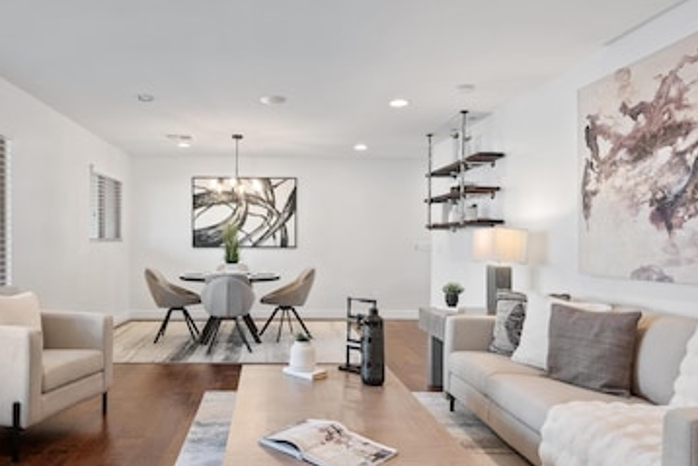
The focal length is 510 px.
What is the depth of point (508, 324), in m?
3.17
